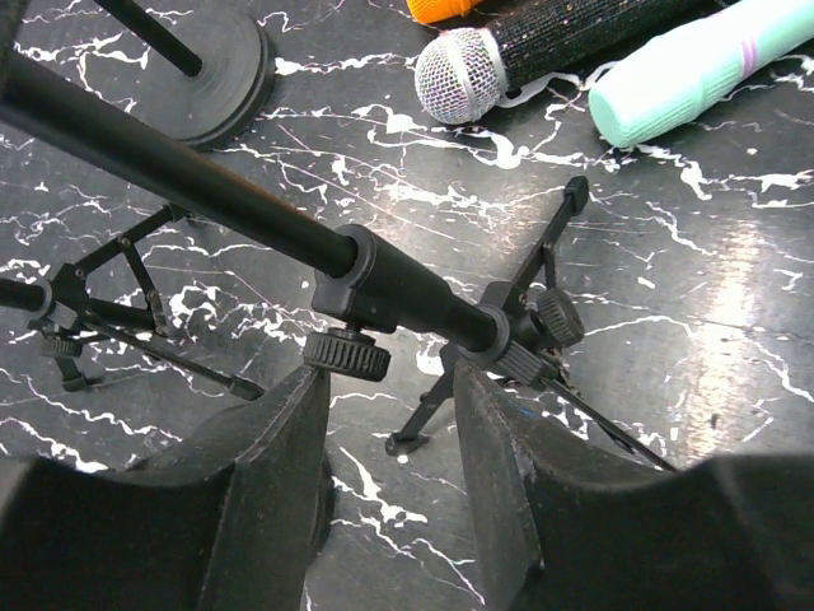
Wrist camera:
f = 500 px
Side offset from my fingertips to the round-based stand at [201, 108] in centimetres? Format: JSON Use signs: + is left.
Answer: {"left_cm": 14.3}
Along the gripper's forward direction, how far do the fingertips have left to the round-based stand at [201, 108] in centimetres? Format: JSON
Answer: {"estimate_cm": 26.4}
